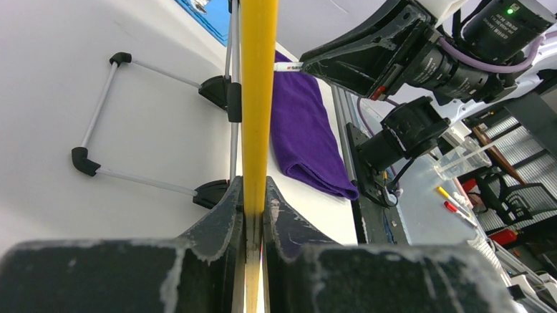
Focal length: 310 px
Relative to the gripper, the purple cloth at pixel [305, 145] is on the right.
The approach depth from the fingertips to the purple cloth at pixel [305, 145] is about 200 millimetres.
